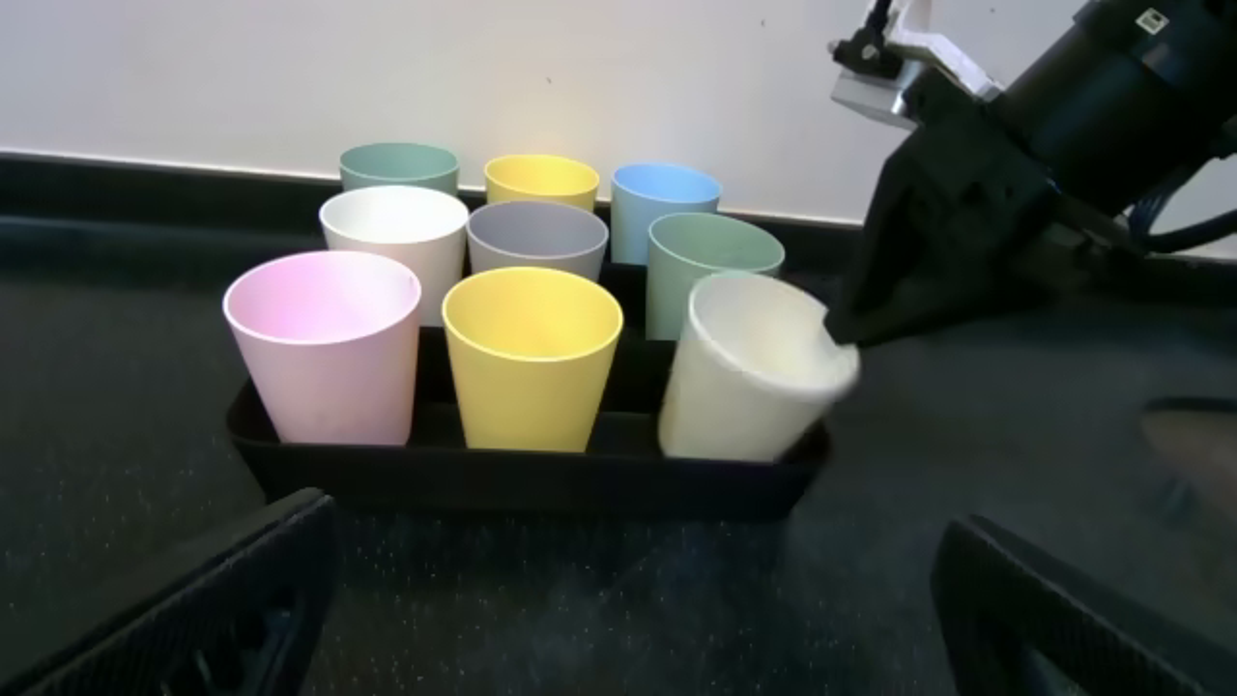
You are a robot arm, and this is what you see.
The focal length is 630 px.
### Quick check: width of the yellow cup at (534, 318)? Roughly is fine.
0.06 m

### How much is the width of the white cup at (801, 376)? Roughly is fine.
0.07 m

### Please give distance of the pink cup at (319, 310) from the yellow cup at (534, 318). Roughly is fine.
0.10 m

